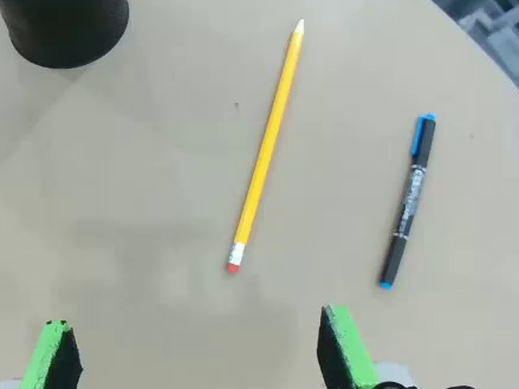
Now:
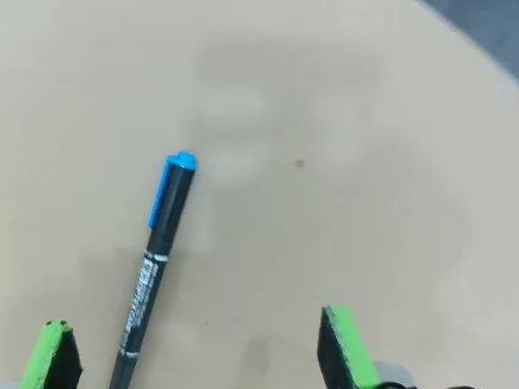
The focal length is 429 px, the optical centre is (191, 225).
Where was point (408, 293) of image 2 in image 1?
[516, 218]
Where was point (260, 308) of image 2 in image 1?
[460, 216]
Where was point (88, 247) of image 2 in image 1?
[374, 163]
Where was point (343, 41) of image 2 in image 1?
[478, 82]
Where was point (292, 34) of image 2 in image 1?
[460, 73]
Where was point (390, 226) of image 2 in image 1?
[506, 177]
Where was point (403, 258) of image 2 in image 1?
[512, 196]
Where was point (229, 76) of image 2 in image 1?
[439, 85]
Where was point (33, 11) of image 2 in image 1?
[339, 13]
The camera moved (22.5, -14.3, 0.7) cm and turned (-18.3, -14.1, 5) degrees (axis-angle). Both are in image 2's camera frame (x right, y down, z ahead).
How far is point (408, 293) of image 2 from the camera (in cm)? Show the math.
Same point in image 1: (516, 218)
Lens distortion: too large to triangulate
Depth ≈ 18.6 cm
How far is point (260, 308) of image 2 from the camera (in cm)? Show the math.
Same point in image 1: (460, 216)
Lens distortion: too large to triangulate
Depth ≈ 19.6 cm
